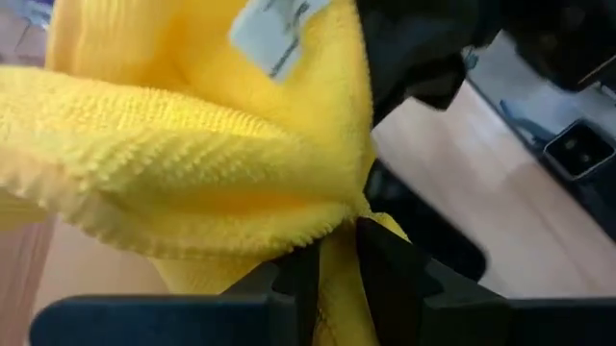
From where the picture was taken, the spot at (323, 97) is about 97 millimetres away.
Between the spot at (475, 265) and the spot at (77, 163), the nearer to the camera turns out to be the spot at (77, 163).
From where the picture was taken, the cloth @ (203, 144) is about 76 millimetres away.
